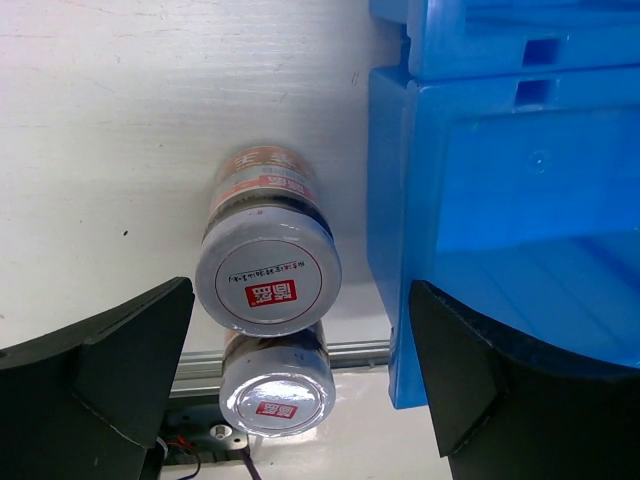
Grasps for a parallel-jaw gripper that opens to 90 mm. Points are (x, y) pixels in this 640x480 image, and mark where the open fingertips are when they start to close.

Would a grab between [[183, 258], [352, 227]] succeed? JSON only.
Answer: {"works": true}

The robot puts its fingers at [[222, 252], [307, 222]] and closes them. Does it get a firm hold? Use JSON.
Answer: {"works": false, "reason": "too_narrow"}

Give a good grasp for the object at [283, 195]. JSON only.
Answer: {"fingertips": [[178, 247], [352, 243]]}

